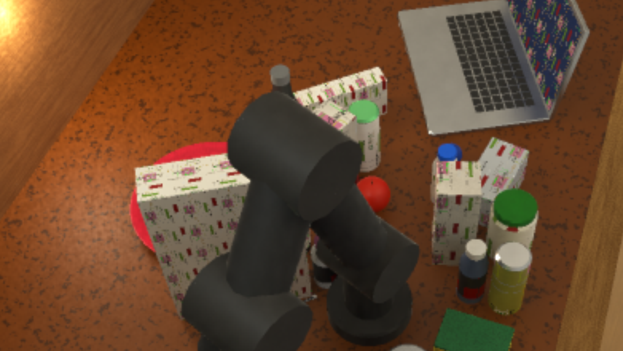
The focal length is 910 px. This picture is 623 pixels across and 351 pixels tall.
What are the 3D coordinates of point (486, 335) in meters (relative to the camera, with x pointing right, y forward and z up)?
(0.262, 1.330, -0.239)

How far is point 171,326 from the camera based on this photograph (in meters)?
1.427

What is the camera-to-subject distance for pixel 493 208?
1.390 meters

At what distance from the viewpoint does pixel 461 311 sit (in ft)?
4.611

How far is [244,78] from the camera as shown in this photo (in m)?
1.761

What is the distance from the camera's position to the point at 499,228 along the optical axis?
1385mm

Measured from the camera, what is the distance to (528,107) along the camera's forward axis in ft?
5.421

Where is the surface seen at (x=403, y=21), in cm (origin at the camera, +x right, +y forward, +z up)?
(18.5, 181.9, 30.6)

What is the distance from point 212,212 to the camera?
48.76 inches

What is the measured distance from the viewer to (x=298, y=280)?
1.400 metres

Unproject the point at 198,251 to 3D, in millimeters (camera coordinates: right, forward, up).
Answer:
(-160, 1300, -108)

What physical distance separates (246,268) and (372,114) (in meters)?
0.573

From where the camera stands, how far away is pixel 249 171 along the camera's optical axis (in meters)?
0.991
